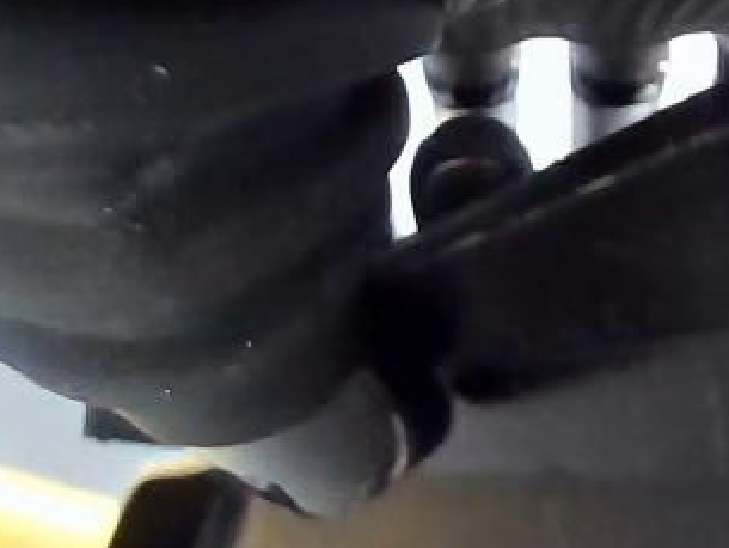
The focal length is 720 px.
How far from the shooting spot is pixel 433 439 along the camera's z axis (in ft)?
0.30

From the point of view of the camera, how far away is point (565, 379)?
8.6 cm

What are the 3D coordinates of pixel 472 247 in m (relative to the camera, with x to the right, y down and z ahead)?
(0.012, -0.003, 0.078)

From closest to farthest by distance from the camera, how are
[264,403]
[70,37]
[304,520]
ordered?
[70,37], [264,403], [304,520]

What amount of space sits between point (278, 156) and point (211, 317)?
15 mm

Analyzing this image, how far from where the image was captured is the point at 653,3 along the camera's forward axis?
0.08 m

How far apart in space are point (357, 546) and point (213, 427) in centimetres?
5.9

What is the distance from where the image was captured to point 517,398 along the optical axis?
9.2 cm

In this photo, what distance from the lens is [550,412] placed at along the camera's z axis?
0.295ft

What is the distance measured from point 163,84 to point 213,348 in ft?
0.08

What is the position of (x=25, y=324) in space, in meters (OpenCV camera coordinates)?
(-0.028, 0.005, 0.067)

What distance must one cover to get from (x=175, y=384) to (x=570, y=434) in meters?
0.05

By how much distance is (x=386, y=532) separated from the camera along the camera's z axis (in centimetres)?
11.8

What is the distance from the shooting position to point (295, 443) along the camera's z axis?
0.260 ft

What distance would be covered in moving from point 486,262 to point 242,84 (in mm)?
35

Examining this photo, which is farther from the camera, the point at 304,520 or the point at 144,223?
the point at 304,520

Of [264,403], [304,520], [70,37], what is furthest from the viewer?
[304,520]

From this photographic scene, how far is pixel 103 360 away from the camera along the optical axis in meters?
0.07

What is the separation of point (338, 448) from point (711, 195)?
1.87 inches

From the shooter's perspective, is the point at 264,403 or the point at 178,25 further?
the point at 264,403

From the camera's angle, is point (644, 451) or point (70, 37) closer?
point (70, 37)

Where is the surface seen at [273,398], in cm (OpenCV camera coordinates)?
(-0.9, 1.2, 7.4)

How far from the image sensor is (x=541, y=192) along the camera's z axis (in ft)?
0.23
